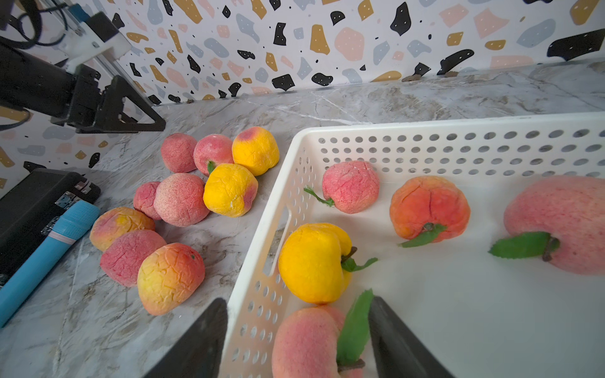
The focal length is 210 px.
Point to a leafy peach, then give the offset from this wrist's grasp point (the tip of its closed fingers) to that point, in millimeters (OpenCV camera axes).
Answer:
(307, 343), offset (6, 49, 50)

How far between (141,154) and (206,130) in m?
0.182

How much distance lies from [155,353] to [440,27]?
0.591 m

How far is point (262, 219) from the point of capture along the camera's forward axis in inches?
7.80

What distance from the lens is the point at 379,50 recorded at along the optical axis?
1.339 ft

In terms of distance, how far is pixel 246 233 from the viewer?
296 millimetres

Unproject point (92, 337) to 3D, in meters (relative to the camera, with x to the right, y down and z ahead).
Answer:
(-0.264, 0.180, 0.273)

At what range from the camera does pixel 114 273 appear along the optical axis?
0.831 feet

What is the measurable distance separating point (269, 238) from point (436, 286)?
16.2cm

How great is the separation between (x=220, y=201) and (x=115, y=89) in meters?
0.184

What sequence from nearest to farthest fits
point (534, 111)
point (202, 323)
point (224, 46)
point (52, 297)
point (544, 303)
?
point (202, 323) < point (544, 303) < point (534, 111) < point (52, 297) < point (224, 46)

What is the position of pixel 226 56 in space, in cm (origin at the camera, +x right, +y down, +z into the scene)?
(-17.5, -30.0, 52.0)

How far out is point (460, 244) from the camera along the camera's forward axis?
0.698 feet

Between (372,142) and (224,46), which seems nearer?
(372,142)

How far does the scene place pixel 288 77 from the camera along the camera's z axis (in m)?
0.511

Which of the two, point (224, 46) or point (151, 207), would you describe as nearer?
point (151, 207)

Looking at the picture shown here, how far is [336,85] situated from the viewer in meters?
0.483

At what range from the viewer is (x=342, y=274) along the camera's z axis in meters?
0.185
